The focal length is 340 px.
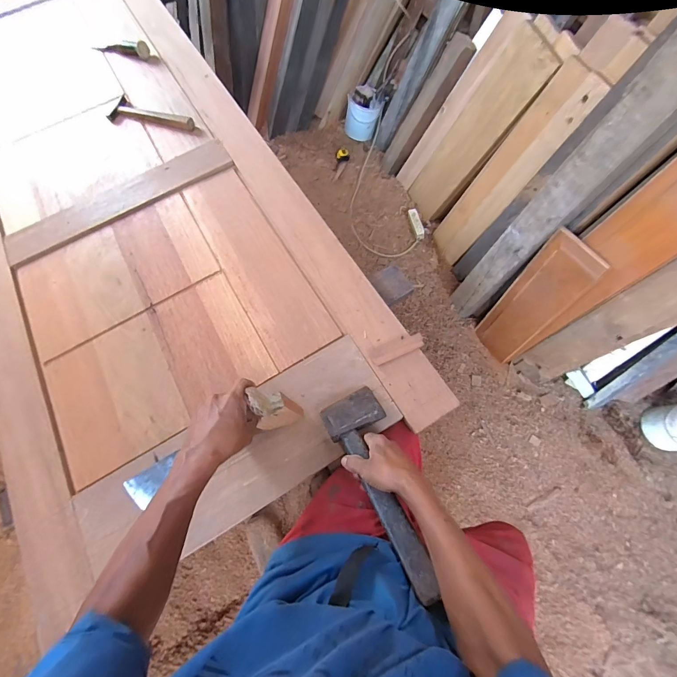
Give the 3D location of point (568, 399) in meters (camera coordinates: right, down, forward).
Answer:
(0.964, 0.255, 1.406)

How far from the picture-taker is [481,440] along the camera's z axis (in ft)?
4.402

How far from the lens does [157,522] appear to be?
1.297 ft

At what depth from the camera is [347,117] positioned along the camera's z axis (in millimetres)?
1793

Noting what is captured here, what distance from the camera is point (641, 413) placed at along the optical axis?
53.42 inches

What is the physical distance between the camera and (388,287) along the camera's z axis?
0.783 m

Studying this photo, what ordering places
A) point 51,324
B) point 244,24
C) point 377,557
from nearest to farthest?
1. point 377,557
2. point 51,324
3. point 244,24

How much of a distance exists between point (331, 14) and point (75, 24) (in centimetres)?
100.5

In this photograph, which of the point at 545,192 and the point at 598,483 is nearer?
the point at 545,192

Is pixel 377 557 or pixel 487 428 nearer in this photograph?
pixel 377 557

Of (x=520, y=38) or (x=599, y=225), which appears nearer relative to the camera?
(x=599, y=225)

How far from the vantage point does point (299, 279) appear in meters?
0.780

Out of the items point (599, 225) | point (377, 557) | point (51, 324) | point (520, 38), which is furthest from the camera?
point (520, 38)

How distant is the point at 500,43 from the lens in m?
1.138

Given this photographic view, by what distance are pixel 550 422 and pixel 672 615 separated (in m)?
0.733

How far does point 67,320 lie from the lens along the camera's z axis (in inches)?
30.55

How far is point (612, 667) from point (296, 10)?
271.9cm

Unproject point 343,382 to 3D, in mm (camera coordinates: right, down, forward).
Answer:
(9, 89, 676)

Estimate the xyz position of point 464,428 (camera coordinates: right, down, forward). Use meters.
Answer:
(0.507, 0.365, 1.358)

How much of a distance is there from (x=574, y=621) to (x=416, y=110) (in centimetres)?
210.5

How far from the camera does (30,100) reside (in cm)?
104.5

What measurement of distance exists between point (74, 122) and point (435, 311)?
1.431m

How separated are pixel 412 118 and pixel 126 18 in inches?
46.07
